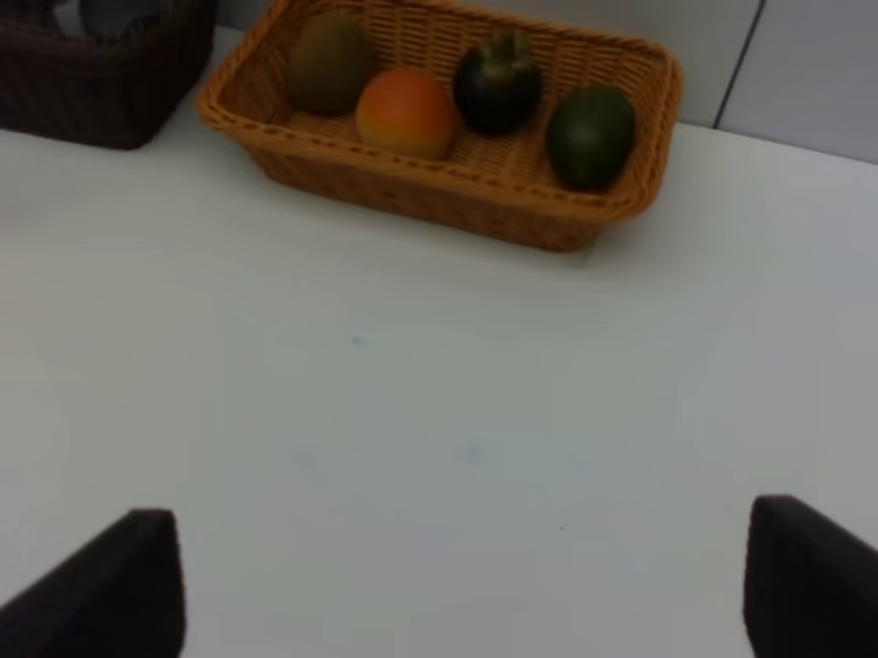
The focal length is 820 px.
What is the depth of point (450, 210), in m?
0.537
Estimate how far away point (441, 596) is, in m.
0.400
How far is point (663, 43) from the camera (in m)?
0.608
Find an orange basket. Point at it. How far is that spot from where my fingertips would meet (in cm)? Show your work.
Where the fingertips would meet: at (469, 546), depth ~ 12.0 cm
Orange basket: at (410, 185), depth ~ 51.8 cm
Forward = object depth - fingertip depth = 51.8 - 12.0 = 39.8 cm
Right of the fingertips ~ -2.1 cm
Down from the fingertips ~ -12.4 cm
Total distance = sqrt(forward**2 + right**2 + down**2) = sqrt(39.8**2 + (-2.1)**2 + (-12.4)**2) = 41.7 cm
